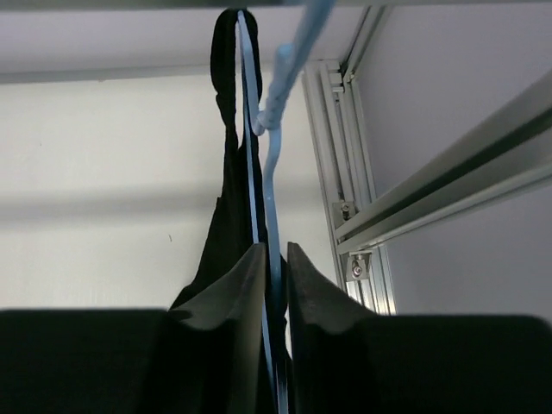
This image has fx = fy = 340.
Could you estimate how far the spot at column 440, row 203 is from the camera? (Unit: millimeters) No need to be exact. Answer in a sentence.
The picture puts the spot at column 440, row 203 at a depth of 240 mm.
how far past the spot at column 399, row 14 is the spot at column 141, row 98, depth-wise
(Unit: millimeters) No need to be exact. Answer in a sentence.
Taking the spot at column 399, row 14 as the reference, the spot at column 141, row 98 is farther away by 117 mm.
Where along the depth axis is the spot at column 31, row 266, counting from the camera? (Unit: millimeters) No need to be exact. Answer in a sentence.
Judging by eye, the spot at column 31, row 266 is 498 mm from the camera.
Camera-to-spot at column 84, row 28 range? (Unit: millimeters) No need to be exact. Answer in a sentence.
The camera sees the spot at column 84, row 28 at a depth of 504 mm.
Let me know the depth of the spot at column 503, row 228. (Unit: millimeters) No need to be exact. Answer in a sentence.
Seen from the camera, the spot at column 503, row 228 lies at a depth of 286 mm.
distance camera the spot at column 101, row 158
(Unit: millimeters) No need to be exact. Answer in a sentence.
Measured from the camera, the spot at column 101, row 158 is 547 mm away.
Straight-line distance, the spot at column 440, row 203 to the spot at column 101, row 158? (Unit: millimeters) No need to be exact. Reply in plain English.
Straight-line distance, the spot at column 440, row 203 to the spot at column 101, row 158: 515 mm.
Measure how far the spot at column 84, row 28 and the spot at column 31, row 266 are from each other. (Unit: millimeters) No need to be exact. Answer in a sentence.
The segment joining the spot at column 84, row 28 and the spot at column 31, row 266 has a length of 366 mm.
